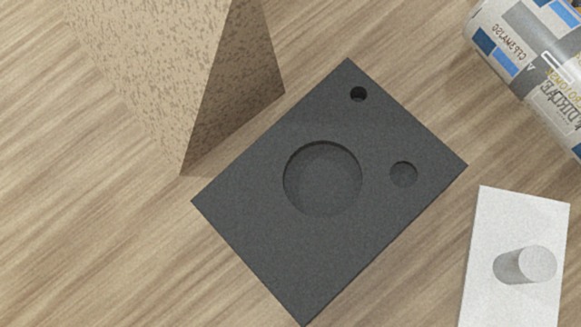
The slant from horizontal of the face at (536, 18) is 13°.
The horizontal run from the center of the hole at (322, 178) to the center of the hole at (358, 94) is 0.051 metres.
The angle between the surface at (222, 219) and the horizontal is 0°.
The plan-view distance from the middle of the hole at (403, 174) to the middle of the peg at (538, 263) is 0.075 metres.
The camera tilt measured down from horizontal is 74°.
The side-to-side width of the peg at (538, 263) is 0.018 metres.
